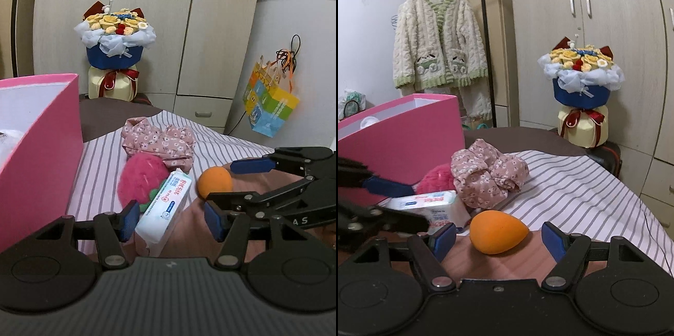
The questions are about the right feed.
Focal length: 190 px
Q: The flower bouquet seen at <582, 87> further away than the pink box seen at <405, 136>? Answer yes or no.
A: yes
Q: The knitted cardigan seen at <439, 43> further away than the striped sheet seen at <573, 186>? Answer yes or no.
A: yes
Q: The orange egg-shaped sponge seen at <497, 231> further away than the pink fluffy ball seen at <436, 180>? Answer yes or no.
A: no
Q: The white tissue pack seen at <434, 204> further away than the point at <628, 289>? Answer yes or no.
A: yes
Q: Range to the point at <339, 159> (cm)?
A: approximately 15.3 cm
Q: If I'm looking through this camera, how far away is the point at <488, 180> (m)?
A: approximately 0.186 m
